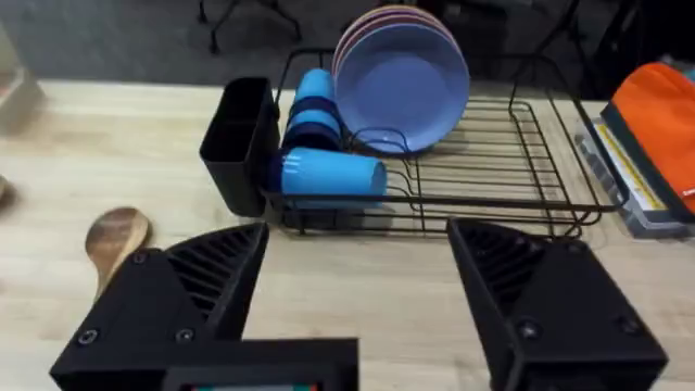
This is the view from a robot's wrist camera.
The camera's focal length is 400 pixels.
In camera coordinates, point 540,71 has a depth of 212.4 centimetres.
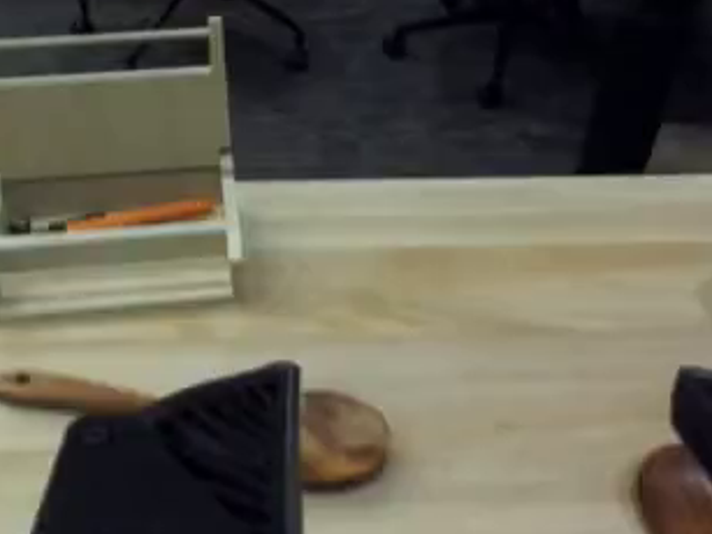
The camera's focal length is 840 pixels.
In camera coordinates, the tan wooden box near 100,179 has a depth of 65.9 centimetres.
